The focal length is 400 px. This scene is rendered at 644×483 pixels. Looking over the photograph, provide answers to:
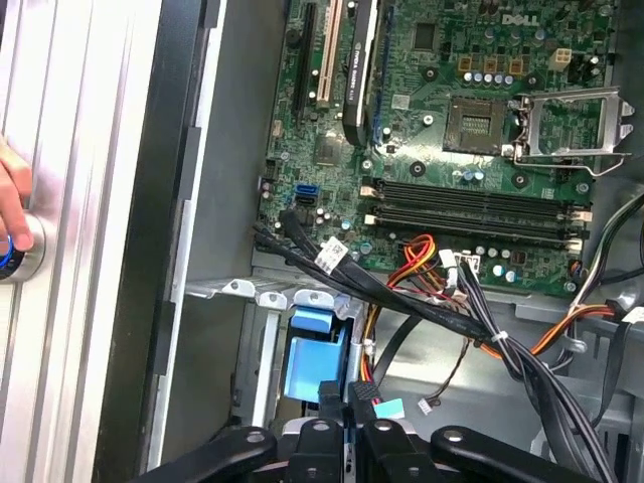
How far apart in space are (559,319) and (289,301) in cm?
22.4

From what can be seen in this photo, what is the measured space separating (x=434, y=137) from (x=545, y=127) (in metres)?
0.081

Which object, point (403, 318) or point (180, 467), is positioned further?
point (403, 318)

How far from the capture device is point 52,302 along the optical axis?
1.226 ft

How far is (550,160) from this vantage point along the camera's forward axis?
0.951ft

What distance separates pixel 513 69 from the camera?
0.294 metres

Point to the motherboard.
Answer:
(453,121)

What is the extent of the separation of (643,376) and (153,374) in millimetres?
244

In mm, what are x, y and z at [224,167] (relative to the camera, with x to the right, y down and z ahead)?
(-57, -47, 241)

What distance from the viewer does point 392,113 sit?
12.28 inches

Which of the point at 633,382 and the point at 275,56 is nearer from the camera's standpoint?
the point at 633,382

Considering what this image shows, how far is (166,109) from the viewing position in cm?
16.9

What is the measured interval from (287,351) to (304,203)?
15.6 centimetres

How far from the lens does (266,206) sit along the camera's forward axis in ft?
1.057

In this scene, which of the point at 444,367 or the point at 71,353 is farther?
the point at 71,353

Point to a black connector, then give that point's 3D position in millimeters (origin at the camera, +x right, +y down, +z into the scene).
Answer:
[293,227], at (-17, -12, 263)

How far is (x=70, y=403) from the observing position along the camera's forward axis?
36.7cm

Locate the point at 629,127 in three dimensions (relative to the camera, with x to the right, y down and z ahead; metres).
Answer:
(0.202, -0.077, 0.257)

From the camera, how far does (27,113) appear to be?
1.255 feet
